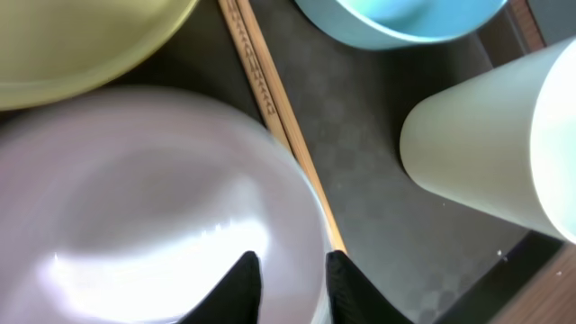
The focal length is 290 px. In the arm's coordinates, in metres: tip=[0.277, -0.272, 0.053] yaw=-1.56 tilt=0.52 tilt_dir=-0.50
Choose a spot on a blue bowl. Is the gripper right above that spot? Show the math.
Blue bowl: pixel (371, 23)
Where the gripper would land: (261, 232)
Gap right in the image: about 0.035 m
Gap up in the image: about 0.089 m
Image right, in the arm's axes = (cos(yaw), sin(yaw)) = (cos(-1.56), sin(-1.56)) = (0.011, -1.000)
Image up, in the arm's axes = (-sin(yaw), cos(yaw)) = (1.000, 0.011)
Move = gap right * image right + gap up * image up = 0.035 * (0.011, -1.000) + 0.089 * (1.000, 0.011) = (0.089, -0.034) m
Goal = tip + move = (0.277, -0.272) + (0.089, -0.034) = (0.366, -0.306) m
Length of the move = sqrt(0.089^2 + (-0.034)^2) = 0.095 m
Lined up (within 0.02 m)? 0.095 >= 0.02, so no
